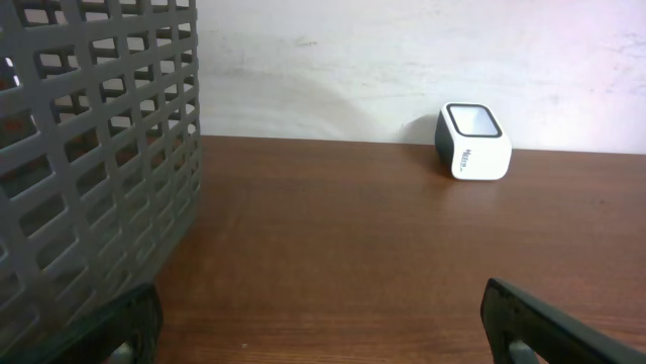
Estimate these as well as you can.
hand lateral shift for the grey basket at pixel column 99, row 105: Left 0.13 m
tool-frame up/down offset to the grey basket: Up 0.03 m
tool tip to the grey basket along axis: 0.12 m
